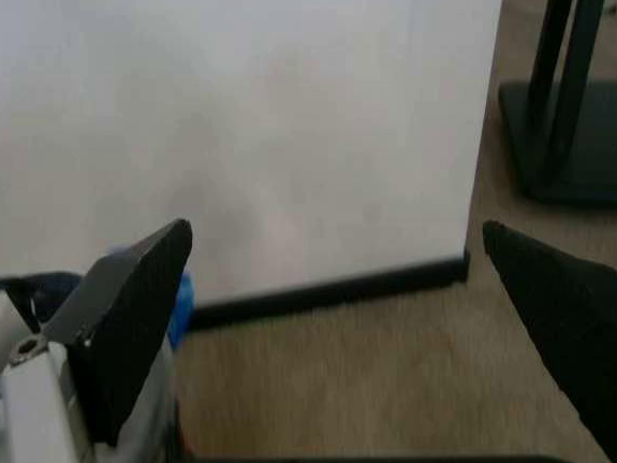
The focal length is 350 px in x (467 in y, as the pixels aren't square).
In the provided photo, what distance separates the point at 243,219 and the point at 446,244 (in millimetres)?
375

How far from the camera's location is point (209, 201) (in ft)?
1.846

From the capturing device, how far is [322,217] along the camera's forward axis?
1.961 feet

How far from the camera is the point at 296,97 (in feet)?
1.629

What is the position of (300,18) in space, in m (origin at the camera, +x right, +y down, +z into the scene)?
(-0.010, -0.207, 0.448)

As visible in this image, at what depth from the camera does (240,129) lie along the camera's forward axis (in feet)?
1.675

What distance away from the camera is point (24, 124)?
0.476m

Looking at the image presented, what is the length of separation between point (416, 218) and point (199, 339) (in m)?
0.441

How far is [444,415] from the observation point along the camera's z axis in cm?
53.3

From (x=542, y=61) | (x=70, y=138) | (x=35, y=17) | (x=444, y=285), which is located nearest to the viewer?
(x=35, y=17)

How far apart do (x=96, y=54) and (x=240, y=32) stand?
19.2 centimetres

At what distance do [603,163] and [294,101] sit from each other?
71.5cm

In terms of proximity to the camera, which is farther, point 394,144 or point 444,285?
point 444,285

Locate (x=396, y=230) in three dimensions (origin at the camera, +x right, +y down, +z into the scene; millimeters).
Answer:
(157, -2, 626)

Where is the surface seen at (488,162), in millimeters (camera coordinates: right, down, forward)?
(466, -133, 906)

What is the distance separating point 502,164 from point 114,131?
2.864 feet

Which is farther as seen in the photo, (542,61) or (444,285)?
(542,61)

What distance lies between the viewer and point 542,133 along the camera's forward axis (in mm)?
855

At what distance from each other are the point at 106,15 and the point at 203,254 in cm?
30.7

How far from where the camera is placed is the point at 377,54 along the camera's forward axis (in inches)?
18.86

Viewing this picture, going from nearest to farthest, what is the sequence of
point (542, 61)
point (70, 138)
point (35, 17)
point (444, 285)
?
point (35, 17) < point (70, 138) < point (444, 285) < point (542, 61)

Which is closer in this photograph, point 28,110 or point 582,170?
point 28,110

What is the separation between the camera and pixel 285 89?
489 mm
